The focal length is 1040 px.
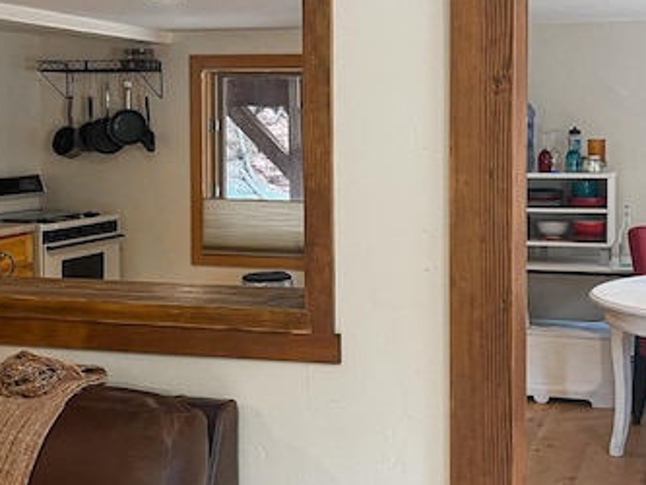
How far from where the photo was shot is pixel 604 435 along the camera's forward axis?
4.88m

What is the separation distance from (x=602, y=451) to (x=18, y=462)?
3223 mm

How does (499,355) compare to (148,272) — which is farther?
(148,272)

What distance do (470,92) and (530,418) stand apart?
3423 mm

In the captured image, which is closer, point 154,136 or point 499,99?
point 499,99

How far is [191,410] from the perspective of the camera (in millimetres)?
2162

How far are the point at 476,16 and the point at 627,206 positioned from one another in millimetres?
4035

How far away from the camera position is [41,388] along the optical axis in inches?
86.7

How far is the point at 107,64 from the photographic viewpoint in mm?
6432

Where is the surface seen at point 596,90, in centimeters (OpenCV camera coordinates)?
(153, -85, 578)

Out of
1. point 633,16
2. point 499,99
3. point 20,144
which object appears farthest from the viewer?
point 20,144

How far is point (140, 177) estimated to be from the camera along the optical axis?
21.6ft

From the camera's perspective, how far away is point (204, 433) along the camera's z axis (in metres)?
2.14

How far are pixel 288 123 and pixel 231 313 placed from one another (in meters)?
4.22

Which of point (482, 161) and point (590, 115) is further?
point (590, 115)

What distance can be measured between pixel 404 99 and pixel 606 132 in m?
3.93

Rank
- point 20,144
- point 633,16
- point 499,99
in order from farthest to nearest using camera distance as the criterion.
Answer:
1. point 20,144
2. point 633,16
3. point 499,99

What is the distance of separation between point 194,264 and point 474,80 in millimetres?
4696

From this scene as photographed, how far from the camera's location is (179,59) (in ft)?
21.2

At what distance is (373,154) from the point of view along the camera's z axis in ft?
7.17

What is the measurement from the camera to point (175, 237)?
6587mm

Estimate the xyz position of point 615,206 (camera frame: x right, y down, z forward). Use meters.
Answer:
(1.63, -0.20, 5.79)

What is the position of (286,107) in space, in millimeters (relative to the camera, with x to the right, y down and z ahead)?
(-228, -836, 6430)
